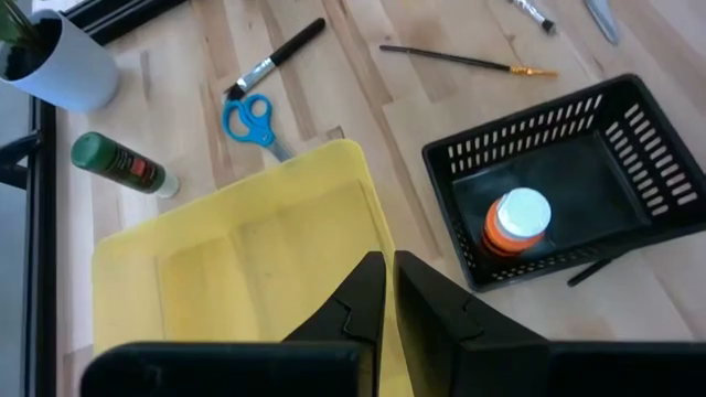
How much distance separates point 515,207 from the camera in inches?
7.62

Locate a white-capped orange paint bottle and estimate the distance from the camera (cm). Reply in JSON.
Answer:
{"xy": [515, 221], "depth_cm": 19.2}

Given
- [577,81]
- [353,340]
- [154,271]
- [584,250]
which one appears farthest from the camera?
[154,271]

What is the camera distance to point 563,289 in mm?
264

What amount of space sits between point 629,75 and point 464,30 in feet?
0.515

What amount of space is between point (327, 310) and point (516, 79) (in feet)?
1.054

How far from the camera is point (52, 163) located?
44.7 cm

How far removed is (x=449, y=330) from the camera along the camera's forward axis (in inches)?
2.43

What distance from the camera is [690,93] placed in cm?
27.9

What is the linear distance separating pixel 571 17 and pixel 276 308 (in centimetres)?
37.6

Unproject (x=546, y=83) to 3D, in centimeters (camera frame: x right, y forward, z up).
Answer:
(16.7, 31.2, 10.5)

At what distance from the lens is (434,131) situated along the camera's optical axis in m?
0.327

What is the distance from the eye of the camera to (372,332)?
6.1 cm

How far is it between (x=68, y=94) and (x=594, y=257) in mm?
545

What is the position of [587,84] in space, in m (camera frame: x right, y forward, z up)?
(0.197, 0.302, 0.100)

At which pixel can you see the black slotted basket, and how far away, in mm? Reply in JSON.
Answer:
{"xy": [574, 175], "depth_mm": 282}

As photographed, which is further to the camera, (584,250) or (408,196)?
(408,196)

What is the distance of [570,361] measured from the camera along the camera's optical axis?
0.115ft

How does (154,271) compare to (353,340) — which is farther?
(154,271)
